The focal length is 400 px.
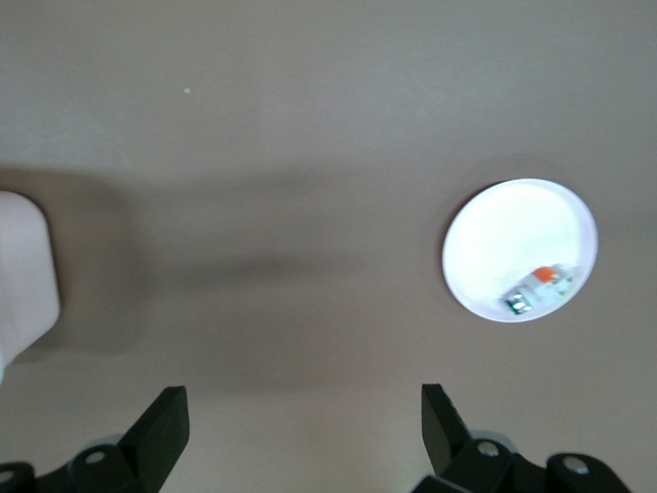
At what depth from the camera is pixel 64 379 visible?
0.578 metres

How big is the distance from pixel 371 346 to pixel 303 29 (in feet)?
1.324

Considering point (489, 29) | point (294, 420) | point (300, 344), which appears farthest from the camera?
point (294, 420)

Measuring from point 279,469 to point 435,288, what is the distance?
1.225ft

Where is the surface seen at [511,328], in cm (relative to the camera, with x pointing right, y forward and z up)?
(24.3, 53.2, -10.8)

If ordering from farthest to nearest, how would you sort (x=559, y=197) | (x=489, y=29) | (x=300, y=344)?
1. (x=300, y=344)
2. (x=559, y=197)
3. (x=489, y=29)

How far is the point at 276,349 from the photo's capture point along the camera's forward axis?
0.553 meters

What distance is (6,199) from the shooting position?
0.459 meters

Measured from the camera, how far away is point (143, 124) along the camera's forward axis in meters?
0.475

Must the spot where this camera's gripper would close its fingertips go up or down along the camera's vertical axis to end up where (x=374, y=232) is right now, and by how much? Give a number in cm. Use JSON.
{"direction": "up", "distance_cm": 7.9}

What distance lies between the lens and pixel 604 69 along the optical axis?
1.448 feet

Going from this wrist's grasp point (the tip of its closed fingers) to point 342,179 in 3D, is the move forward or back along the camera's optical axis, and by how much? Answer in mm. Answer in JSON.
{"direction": "forward", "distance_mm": 322}

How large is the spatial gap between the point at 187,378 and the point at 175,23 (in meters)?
0.460

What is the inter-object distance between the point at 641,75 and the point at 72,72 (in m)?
0.651

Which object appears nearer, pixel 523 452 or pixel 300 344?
pixel 300 344

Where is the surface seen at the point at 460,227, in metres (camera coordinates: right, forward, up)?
(0.159, 0.488, 0.025)

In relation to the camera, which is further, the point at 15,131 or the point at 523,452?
the point at 523,452

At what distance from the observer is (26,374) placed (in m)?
0.578

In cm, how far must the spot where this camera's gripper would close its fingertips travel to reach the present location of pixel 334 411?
45.0

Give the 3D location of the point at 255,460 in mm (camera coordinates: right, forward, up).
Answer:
(-117, 607, -327)

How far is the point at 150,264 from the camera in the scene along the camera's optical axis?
52.4cm

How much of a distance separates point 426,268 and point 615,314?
0.857 feet

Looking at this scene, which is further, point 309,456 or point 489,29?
point 309,456

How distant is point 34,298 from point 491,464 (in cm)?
55.1

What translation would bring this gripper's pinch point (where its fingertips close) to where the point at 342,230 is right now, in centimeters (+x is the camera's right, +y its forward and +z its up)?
(2.5, 33.9, 8.2)

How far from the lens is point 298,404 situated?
0.576 meters

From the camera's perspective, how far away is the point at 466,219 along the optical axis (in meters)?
0.485
